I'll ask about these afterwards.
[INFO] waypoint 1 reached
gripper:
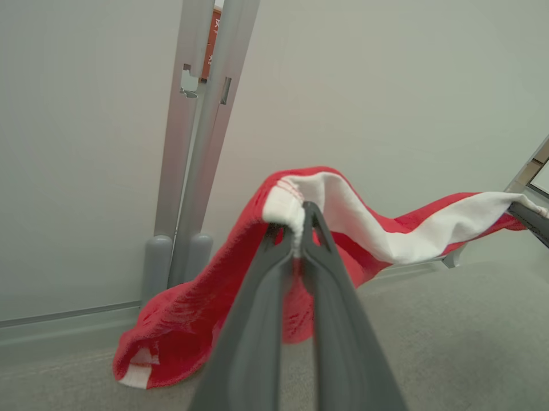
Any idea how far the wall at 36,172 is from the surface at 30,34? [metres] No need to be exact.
0.15m.
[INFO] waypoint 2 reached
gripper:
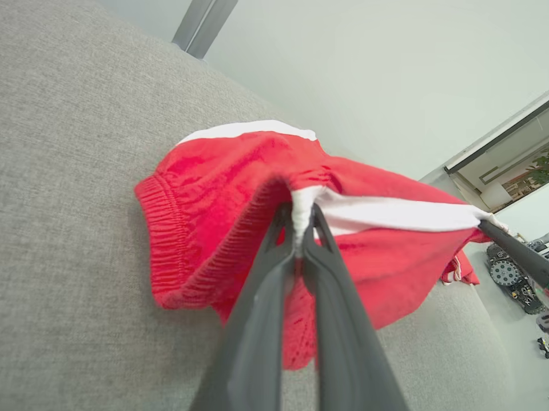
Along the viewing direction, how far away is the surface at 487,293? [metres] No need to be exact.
2.17m.
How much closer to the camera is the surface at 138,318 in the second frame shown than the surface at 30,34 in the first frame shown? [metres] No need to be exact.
0.10m.
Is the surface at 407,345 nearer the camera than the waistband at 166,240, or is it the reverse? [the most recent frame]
The waistband at 166,240.
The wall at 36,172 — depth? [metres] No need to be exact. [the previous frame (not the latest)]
0.32m.
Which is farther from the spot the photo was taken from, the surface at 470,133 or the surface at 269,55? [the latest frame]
The surface at 470,133.
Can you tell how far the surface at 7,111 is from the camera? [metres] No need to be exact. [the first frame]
0.28m.
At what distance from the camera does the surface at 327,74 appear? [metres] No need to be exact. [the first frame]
0.39m.
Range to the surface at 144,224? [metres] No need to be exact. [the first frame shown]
0.42m.
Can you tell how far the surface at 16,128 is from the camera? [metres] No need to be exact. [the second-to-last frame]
0.29m.
